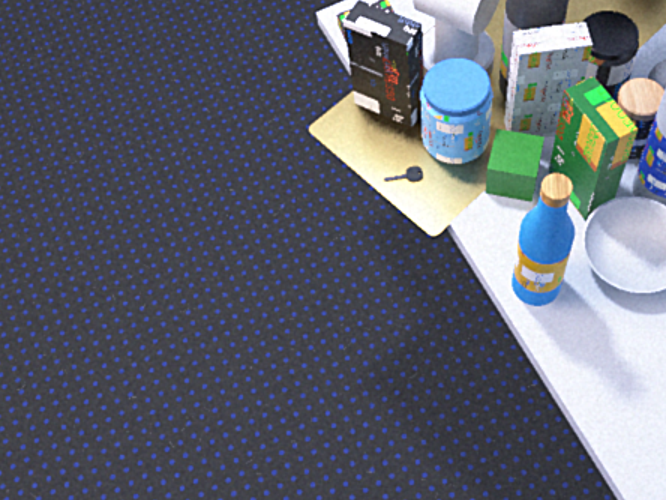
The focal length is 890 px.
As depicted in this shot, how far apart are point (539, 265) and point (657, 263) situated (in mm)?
198

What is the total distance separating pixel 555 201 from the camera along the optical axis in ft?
2.838

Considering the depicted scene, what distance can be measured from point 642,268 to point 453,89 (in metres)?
0.318

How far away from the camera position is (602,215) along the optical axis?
1079mm

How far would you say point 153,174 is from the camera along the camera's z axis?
200.0 centimetres

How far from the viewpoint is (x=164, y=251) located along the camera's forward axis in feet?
6.261

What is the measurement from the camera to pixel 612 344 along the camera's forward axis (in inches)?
40.37

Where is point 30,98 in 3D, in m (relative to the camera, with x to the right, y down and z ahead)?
(-0.711, -0.359, 2.137)

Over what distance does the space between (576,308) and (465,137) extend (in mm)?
252

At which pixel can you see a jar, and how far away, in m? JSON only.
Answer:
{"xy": [456, 110], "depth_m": 1.057}

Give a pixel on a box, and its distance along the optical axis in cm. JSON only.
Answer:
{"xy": [386, 60], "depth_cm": 109.4}

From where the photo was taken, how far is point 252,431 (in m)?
1.709

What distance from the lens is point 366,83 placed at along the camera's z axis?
45.78 inches

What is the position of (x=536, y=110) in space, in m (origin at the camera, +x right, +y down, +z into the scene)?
(0.259, -0.177, 1.106)

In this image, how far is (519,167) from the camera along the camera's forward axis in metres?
1.077
